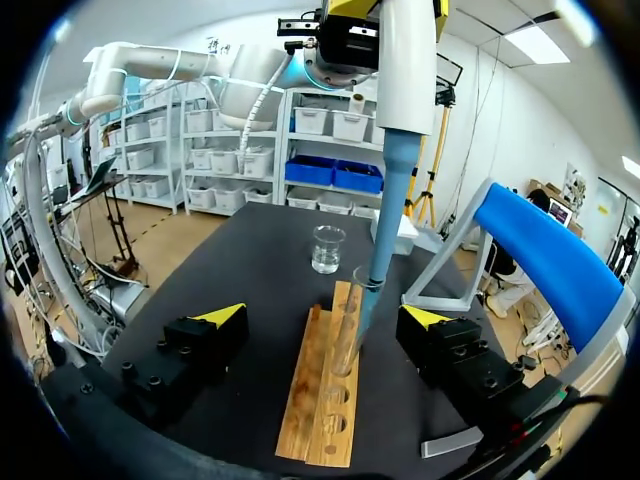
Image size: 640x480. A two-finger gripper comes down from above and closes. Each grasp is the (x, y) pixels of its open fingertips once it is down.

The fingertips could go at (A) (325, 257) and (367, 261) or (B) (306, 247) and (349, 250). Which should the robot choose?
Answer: B

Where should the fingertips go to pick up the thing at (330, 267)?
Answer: [[307, 243], [348, 249]]

